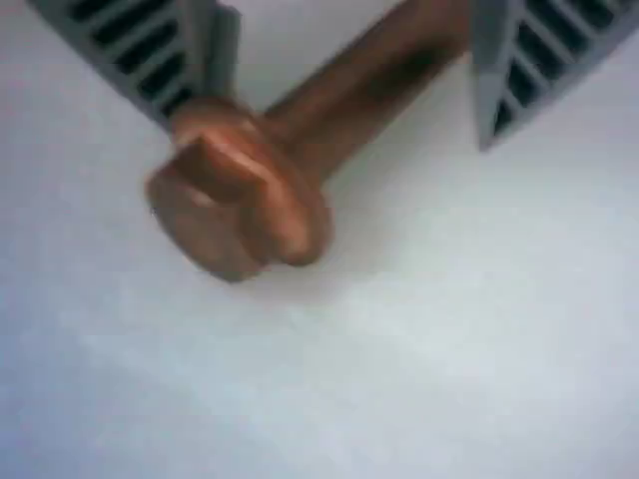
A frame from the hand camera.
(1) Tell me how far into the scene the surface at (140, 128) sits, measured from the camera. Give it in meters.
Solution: Roughly 0.130 meters
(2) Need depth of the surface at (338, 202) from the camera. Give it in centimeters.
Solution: Roughly 13.1 centimeters
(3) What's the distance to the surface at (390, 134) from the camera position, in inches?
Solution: Roughly 4.8 inches
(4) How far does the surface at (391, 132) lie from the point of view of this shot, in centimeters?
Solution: Roughly 12.1 centimeters
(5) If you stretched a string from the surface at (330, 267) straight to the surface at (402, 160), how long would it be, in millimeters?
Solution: Roughly 40 millimeters
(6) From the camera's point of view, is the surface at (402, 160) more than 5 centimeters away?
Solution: Yes
